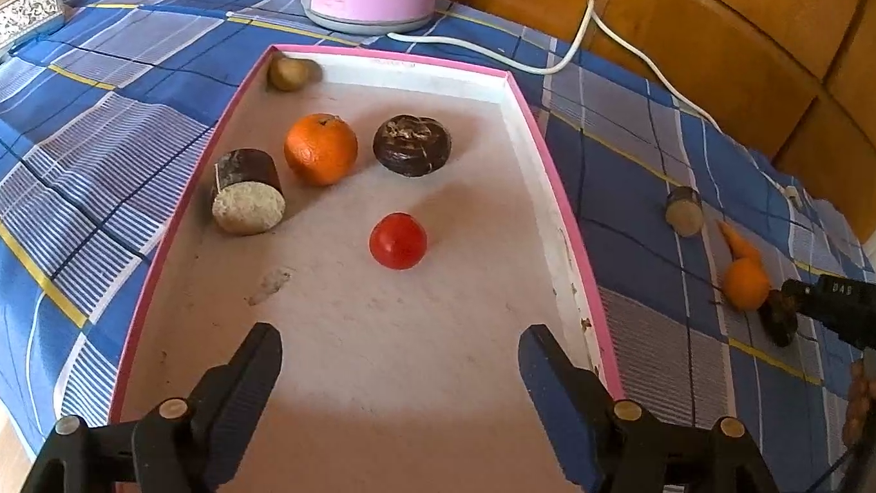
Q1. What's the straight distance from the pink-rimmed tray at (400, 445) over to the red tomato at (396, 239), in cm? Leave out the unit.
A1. 8.7

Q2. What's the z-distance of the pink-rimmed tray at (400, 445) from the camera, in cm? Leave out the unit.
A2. 13.3

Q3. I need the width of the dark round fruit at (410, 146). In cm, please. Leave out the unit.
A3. 4.5

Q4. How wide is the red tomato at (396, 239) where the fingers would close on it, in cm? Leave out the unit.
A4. 2.5

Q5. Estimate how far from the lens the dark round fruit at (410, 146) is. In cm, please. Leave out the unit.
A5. 21.4

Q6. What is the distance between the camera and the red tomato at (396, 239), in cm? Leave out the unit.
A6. 17.2

